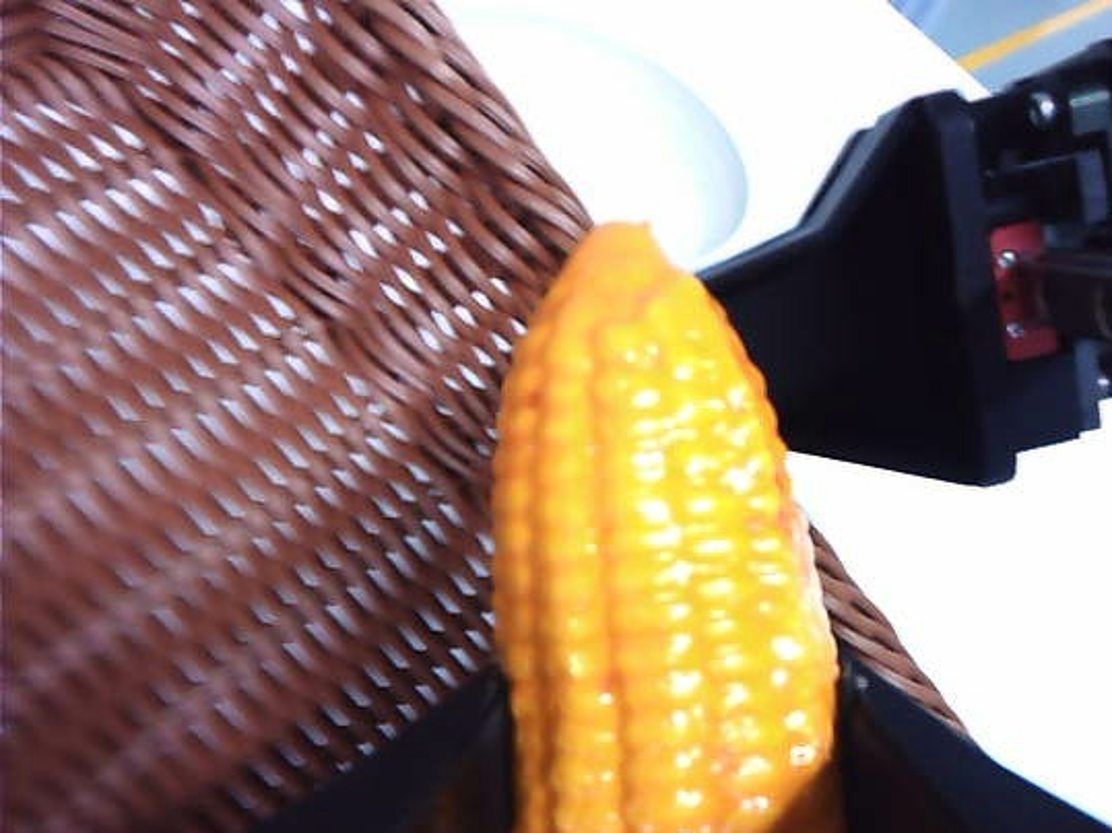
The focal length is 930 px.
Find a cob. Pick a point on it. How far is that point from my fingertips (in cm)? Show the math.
Where the fingertips would meet: at (675, 685), depth ≈ 13.3 cm
Cob: at (663, 658), depth ≈ 11.4 cm
Ahead = object depth - fingertip depth = 11.4 - 13.3 = -1.9 cm
Right of the fingertips ≈ -0.1 cm
Down from the fingertips ≈ -0.7 cm
Distance = √(ahead² + right² + down²) = √((-1.9)² + (-0.1)² + (-0.7)²) = 2.0 cm
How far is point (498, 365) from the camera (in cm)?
24.2
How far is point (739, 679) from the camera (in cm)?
11.5
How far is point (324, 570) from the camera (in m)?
0.220
